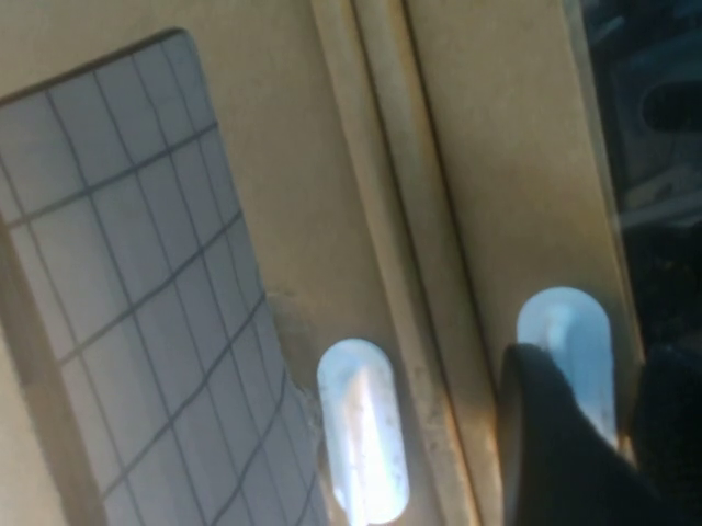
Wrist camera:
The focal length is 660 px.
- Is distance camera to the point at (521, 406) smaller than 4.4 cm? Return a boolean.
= false
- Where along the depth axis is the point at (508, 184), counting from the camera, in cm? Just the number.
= 11.4
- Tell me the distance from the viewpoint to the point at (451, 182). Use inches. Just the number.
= 4.6
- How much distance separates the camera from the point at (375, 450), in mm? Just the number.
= 135
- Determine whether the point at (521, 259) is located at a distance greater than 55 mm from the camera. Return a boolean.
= true
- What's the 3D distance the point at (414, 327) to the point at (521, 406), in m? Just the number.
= 0.032
